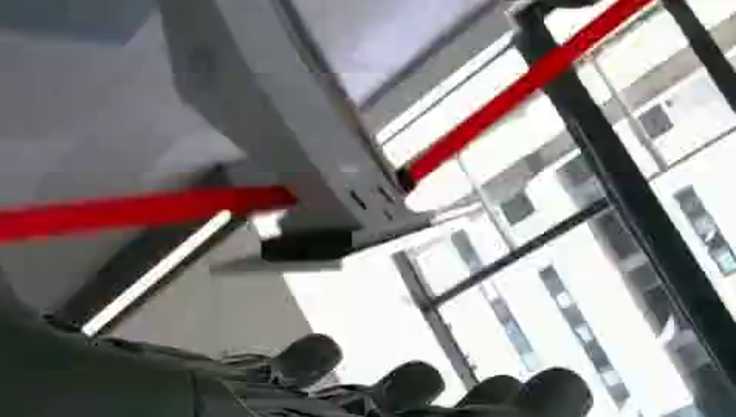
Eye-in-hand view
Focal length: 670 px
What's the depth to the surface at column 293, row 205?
It's roughly 1.37 m from the lens.
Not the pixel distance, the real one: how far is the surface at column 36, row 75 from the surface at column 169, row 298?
They're about 1.99 m apart.
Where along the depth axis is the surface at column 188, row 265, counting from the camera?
It's roughly 3.78 m from the lens.
